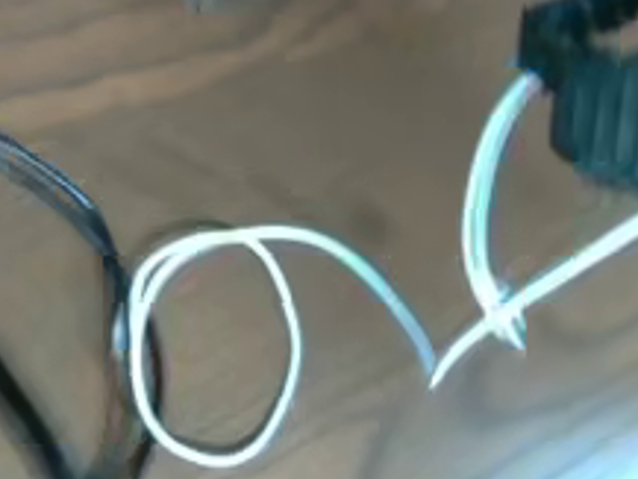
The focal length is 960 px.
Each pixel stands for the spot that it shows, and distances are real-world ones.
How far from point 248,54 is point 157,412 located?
0.604ft

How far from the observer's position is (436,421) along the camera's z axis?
0.505 m

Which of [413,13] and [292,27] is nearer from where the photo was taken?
[292,27]

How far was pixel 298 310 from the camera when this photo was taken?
46.2cm

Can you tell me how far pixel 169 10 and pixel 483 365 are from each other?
249mm

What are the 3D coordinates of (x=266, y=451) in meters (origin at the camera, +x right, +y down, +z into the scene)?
(-0.025, 0.094, 0.432)

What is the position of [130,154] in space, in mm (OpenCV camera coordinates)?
(-84, -38, 418)

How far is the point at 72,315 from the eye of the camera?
15.07 inches

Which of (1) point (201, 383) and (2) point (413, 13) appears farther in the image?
(2) point (413, 13)

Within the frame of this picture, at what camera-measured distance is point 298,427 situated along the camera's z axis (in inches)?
17.60

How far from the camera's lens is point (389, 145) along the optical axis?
526 mm

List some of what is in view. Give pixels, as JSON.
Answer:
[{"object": "white cable", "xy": [289, 345]}]

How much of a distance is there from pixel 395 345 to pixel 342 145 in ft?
0.342

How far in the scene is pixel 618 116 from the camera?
173 mm

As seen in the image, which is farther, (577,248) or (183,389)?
(577,248)

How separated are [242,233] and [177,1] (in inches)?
4.57

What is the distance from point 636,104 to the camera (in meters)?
0.172

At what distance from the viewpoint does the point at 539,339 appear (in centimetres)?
56.9
